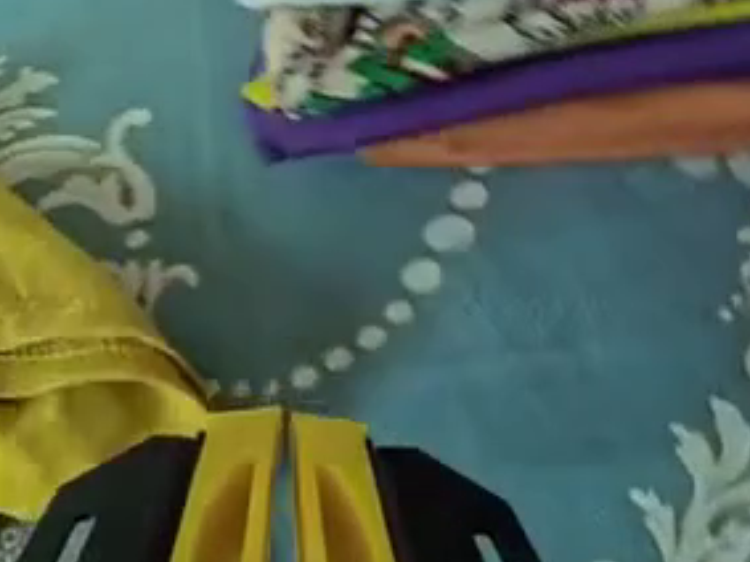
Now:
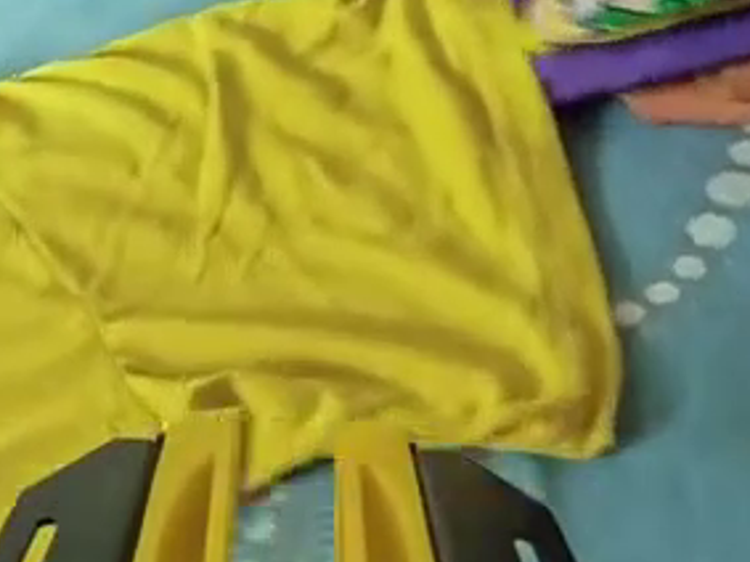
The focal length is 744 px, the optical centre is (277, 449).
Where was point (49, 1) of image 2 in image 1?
out of view
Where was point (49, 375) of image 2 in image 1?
out of view
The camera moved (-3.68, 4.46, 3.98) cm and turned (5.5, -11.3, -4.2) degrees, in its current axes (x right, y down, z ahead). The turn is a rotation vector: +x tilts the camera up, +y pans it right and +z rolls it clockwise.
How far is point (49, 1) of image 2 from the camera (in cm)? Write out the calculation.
In image 1: out of view, so can't triangulate
Depth ≈ 52.0 cm
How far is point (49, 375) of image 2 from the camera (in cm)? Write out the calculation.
In image 1: out of view, so can't triangulate
Depth ≈ 32.6 cm
